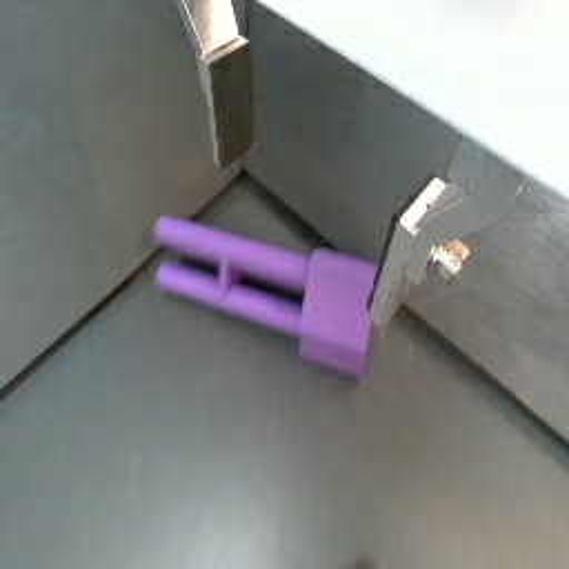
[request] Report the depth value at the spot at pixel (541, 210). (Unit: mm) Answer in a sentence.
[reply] Looking through the camera, the spot at pixel (541, 210) is about 201 mm away.
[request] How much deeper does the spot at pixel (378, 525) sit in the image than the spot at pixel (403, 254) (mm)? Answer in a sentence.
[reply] Behind the spot at pixel (403, 254), at a greater camera distance, sits the spot at pixel (378, 525), by 74 mm.
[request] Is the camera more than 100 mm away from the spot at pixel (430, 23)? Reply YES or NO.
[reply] NO
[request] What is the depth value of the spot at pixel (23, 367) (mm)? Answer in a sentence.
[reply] By my estimate, the spot at pixel (23, 367) is 225 mm from the camera.
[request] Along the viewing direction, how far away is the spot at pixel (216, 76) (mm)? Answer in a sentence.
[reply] The distance from the camera to the spot at pixel (216, 76) is 149 mm.
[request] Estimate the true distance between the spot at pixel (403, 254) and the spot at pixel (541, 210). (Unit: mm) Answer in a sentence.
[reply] The spot at pixel (403, 254) and the spot at pixel (541, 210) sit about 145 mm from each other.
